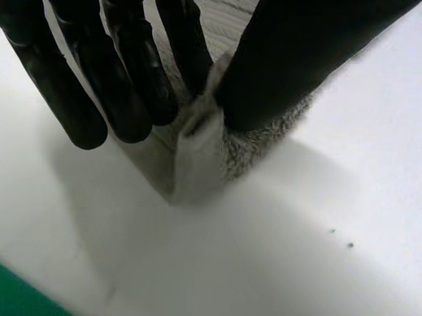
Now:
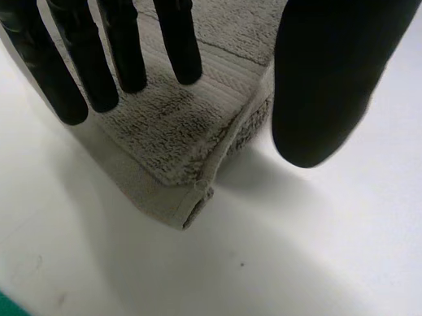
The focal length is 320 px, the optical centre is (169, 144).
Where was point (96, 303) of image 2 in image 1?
[155, 297]
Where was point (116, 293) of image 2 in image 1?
[181, 284]
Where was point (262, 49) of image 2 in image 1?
hidden
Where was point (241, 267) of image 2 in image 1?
[346, 248]
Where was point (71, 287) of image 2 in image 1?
[119, 278]
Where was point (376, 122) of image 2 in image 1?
out of view
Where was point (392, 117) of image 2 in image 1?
out of view
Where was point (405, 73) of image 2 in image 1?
out of view
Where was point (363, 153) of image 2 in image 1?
out of view
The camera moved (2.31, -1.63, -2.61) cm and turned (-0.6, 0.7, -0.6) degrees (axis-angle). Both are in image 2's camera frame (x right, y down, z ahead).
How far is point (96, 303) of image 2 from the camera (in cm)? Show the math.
In image 1: (155, 297)
Lens distortion: small
With the camera's turn undone = (155, 297) rotated by (0.6, -0.7, 0.6) degrees = (150, 293)
Parallax in x = 150 - 96 = 54 px
Pixels from centre = 150 - 169 = -19 px
Depth = (focal length * move right - pixels from centre * move ahead) / parallax = (320 * 2.31 - (-19) * (-2.61)) / 54 = (739.2 - 49.59) / 54 = 689.61 / 54 = 12.8 cm
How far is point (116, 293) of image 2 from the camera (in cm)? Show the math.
In image 1: (181, 284)
Lens distortion: small
With the camera's turn undone = (181, 284) rotated by (0.6, -0.7, 0.6) degrees = (176, 280)
Parallax in x = 176 - 116 = 60 px
Pixels from centre = 176 - 169 = 7 px
Depth = (focal length * move right - pixels from centre * move ahead) / parallax = (320 * 2.31 - 7 * (-2.61)) / 60 = (739.2 - (-18.27)) / 60 = 757.47 / 60 = 12.6 cm
